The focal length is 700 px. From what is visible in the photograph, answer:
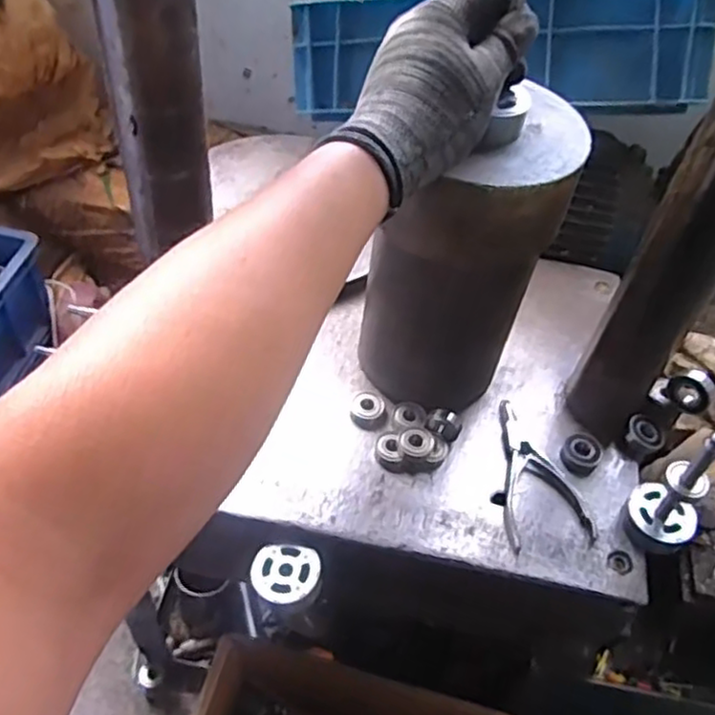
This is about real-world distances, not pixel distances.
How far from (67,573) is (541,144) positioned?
0.39 meters

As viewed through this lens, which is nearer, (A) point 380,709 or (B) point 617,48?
(B) point 617,48

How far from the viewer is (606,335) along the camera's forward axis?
58.7 centimetres

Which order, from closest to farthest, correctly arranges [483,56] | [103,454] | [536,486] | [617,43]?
[103,454] → [483,56] → [536,486] → [617,43]

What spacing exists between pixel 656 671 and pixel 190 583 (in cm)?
53.6

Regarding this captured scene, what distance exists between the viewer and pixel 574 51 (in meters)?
0.72

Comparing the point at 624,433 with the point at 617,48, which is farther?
the point at 617,48

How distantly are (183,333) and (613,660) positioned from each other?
60.1 centimetres

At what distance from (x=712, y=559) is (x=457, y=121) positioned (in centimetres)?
50.5

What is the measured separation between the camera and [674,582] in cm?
68.0

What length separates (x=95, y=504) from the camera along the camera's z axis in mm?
230

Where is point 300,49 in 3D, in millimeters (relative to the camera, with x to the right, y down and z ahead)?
(-63, -343, 778)

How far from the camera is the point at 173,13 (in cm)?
43.8

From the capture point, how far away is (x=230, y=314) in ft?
0.93

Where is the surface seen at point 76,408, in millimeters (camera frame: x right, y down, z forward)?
(-93, 17, 232)

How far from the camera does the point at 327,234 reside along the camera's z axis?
1.115ft

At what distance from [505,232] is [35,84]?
0.88 meters

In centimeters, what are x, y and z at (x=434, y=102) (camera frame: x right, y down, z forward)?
(4.2, -13.9, 38.3)

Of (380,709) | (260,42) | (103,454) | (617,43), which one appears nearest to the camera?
(103,454)

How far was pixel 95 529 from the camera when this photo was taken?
0.758 ft

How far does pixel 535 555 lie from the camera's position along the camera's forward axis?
55.4cm

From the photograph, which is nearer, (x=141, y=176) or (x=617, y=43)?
(x=141, y=176)

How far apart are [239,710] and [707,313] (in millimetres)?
775
